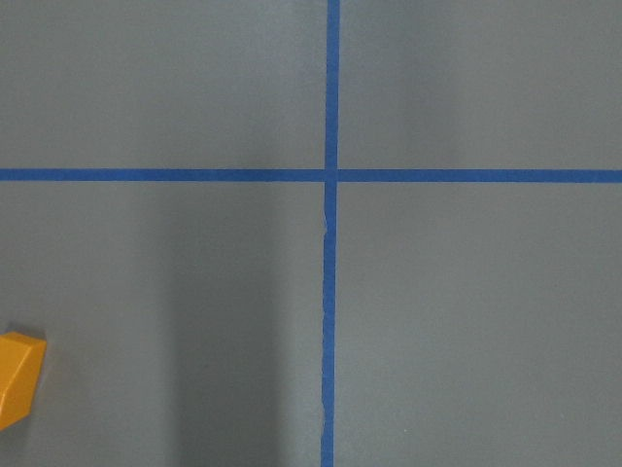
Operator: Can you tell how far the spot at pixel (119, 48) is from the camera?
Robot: 364 millimetres
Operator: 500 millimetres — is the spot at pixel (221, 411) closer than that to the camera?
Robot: Yes
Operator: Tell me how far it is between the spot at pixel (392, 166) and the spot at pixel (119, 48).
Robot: 241 millimetres
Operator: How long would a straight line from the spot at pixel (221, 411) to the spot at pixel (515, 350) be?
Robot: 238 millimetres
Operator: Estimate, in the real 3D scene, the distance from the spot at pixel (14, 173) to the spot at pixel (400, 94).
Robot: 320 millimetres
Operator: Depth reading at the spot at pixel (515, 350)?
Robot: 352 millimetres
